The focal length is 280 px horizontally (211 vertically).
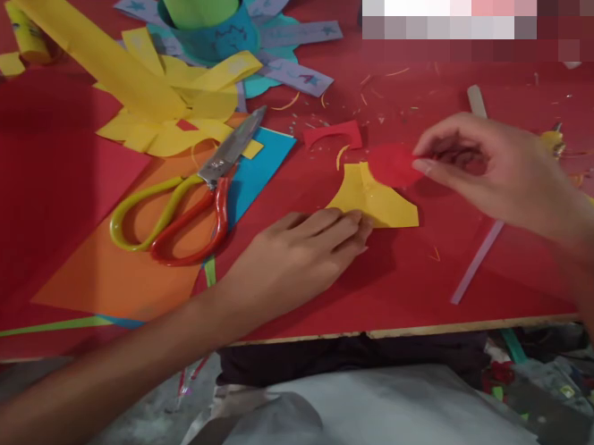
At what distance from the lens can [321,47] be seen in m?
0.317

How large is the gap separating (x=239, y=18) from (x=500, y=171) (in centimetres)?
32.1

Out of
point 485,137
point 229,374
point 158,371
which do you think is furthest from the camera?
point 229,374

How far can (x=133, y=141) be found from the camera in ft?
1.037

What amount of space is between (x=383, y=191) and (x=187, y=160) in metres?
0.217

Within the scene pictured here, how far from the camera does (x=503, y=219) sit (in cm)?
18.8

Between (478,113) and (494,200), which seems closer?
(494,200)

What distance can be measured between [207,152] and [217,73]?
12.2cm

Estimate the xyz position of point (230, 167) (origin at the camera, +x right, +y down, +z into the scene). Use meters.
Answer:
(-0.070, -0.078, 0.301)

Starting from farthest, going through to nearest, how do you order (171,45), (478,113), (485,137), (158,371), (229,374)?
(229,374) > (171,45) > (478,113) > (158,371) > (485,137)

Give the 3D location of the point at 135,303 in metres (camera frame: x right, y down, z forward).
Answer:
(-0.157, 0.103, 0.306)

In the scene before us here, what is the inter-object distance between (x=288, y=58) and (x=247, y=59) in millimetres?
49

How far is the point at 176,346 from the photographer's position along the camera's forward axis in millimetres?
242

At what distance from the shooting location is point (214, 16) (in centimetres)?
25.6

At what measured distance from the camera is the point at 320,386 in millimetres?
356

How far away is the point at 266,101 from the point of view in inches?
12.36

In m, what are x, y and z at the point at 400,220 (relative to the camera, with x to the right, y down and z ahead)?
(0.106, -0.003, 0.281)

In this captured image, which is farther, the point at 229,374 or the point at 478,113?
the point at 229,374

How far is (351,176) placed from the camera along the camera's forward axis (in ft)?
0.959

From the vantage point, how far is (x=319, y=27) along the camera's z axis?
1.042ft

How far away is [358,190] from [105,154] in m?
0.275

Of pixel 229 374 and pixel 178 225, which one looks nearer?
pixel 178 225

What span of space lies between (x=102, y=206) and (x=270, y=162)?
0.599ft
